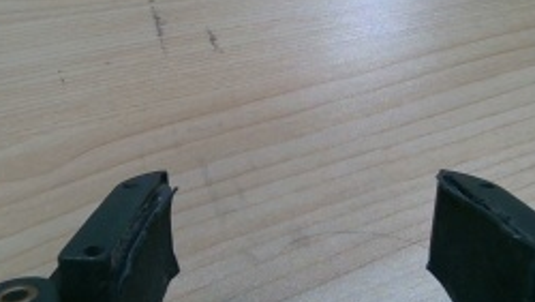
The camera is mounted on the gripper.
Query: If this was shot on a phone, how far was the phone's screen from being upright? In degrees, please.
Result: 50 deg
